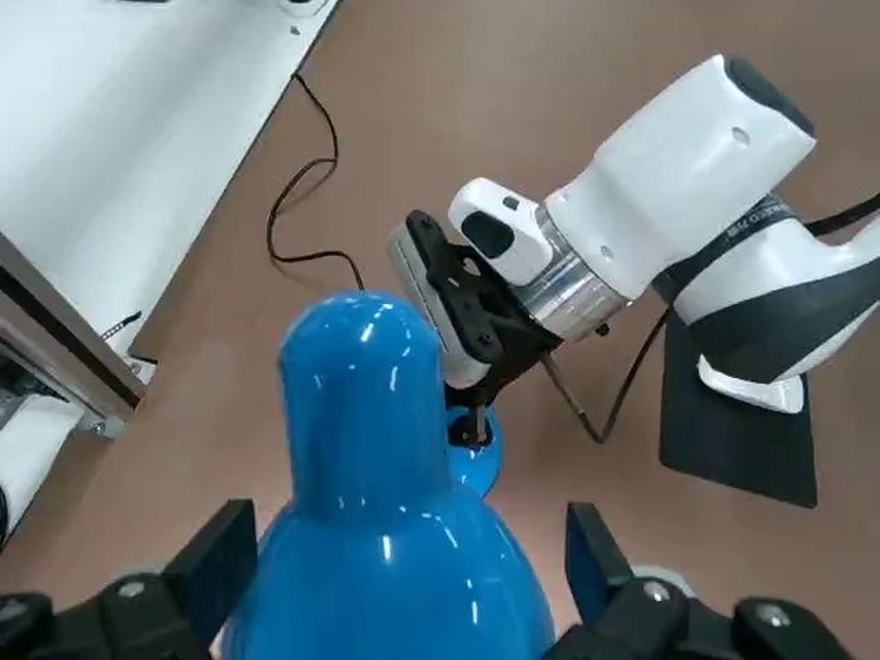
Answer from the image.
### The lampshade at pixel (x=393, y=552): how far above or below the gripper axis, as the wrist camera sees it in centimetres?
0.6 centimetres down

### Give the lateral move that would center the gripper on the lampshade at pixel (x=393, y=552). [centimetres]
0.5 centimetres left

